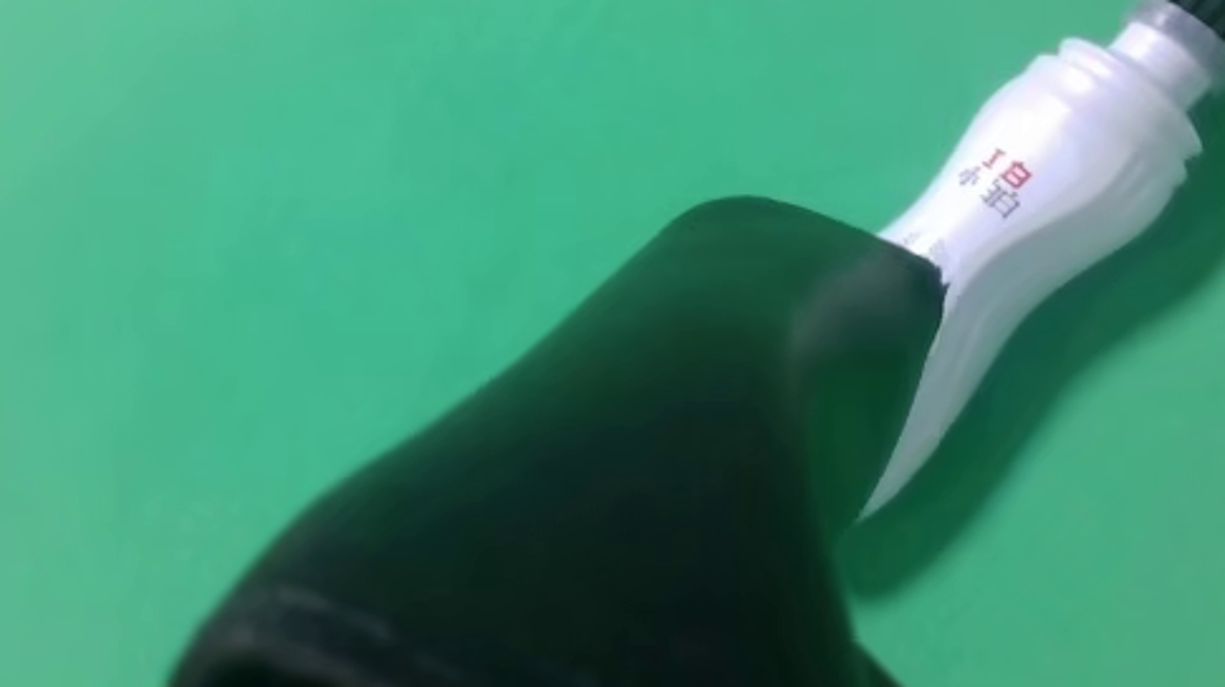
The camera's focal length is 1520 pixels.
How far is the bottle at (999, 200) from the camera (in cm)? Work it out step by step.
Actual size ~ 3.5 cm
Edge pixels: (949, 154), (1076, 273)
Size in the image = sqrt((1076 - 949)**2 + (273 - 154)**2) = 174 px
Depth = focal length * actual size / size in the image = 1520 * 3.5 / 174 = 30.6 cm
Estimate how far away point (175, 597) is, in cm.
43.4
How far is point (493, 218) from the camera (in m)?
0.433
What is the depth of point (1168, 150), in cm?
31.0
